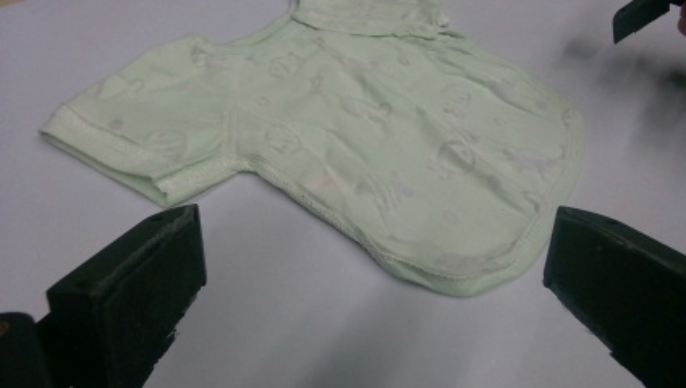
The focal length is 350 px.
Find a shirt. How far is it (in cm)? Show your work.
Location: (364, 138)
Opposite edges: (145, 55), (571, 188)
Span in pixels = √((571 − 145)² + (188 − 55)²) = 446 px
Physical span ≈ 26.7 cm
Depth = focal length × physical span / span in pixels = 350 × 26.7 / 446 = 21.0 cm
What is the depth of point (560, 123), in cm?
23.8
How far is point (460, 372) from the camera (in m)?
0.137
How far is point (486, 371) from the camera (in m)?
0.139
